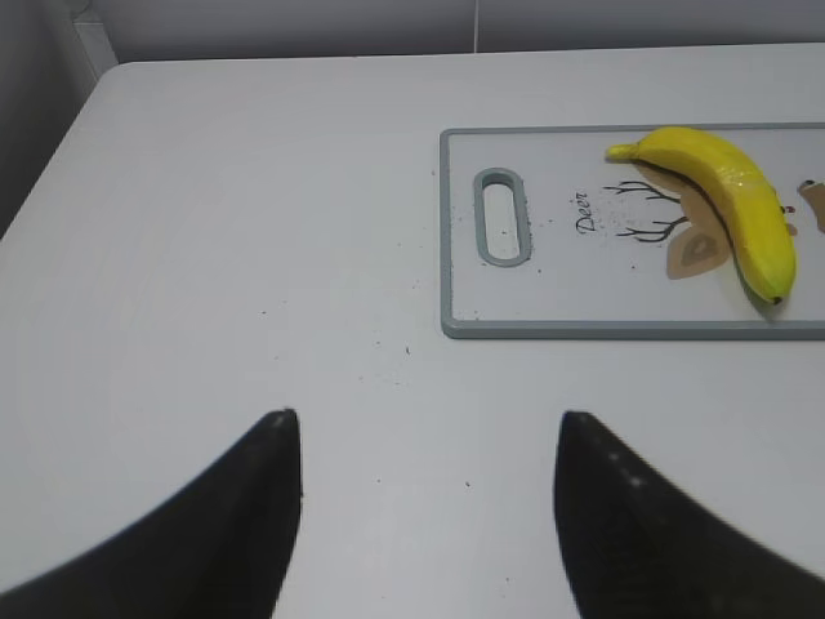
Input: If the end effector travels 0.6 m straight along where it's pointed, does it stop short of the banana at pixel 743,196? (yes/no)
Output: no
